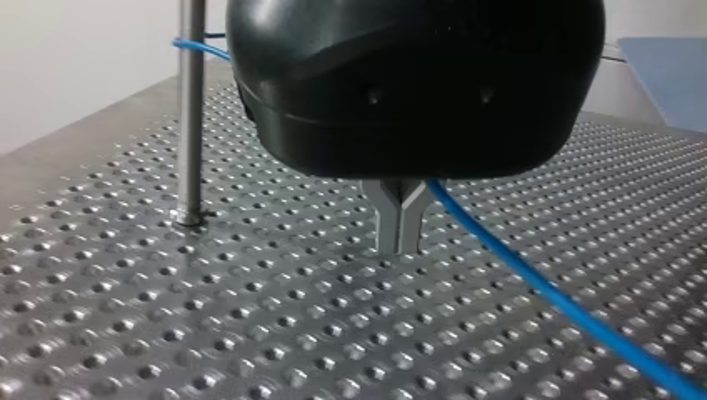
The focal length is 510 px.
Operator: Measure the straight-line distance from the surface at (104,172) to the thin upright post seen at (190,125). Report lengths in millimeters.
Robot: ~97 mm
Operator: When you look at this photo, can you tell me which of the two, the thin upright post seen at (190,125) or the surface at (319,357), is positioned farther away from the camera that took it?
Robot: The thin upright post seen at (190,125) is further away.
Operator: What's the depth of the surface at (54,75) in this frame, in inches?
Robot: It's about 47.6 in away.
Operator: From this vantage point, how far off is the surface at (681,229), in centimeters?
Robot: Roughly 37.6 cm from the viewpoint.
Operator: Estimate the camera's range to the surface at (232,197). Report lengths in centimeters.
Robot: 30.9 cm or so.
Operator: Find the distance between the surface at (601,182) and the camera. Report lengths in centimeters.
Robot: 44.3 cm or so.
